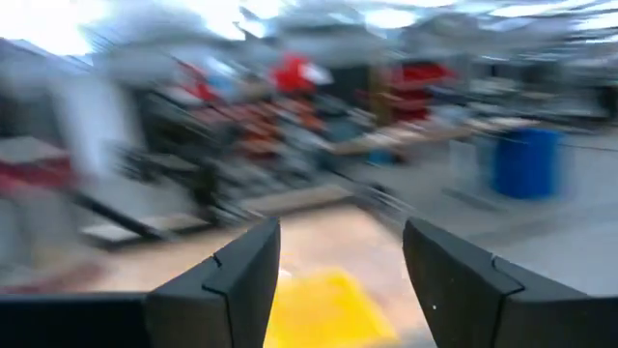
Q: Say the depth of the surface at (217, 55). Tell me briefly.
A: The surface at (217, 55) is at a depth of 411.3 cm.
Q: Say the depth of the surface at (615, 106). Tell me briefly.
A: The surface at (615, 106) is at a depth of 379.8 cm.
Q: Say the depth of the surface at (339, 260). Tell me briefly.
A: The surface at (339, 260) is at a depth of 57.4 cm.
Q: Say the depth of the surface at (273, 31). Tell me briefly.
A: The surface at (273, 31) is at a depth of 407.0 cm.
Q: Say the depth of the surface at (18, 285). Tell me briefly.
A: The surface at (18, 285) is at a depth of 52.6 cm.
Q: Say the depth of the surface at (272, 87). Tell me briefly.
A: The surface at (272, 87) is at a depth of 227.3 cm.
